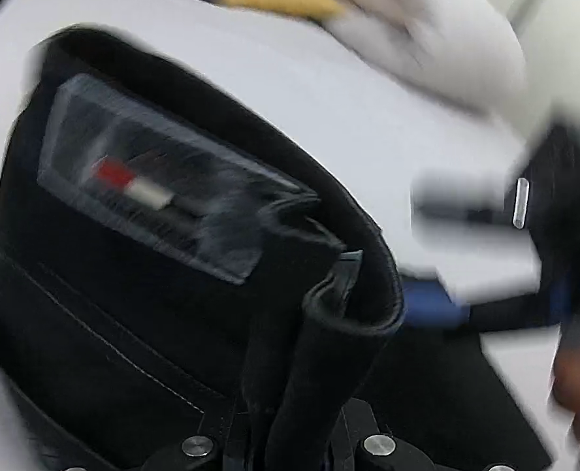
Relative to the camera, the white pillow at (430, 20) sits at a depth of 101.2 cm.
The distance between the camera and the spot at pixel (449, 81) comes out to 109.5 cm.
Looking at the spot at pixel (258, 76) and the spot at pixel (415, 74), the camera sits closer to the spot at pixel (258, 76).
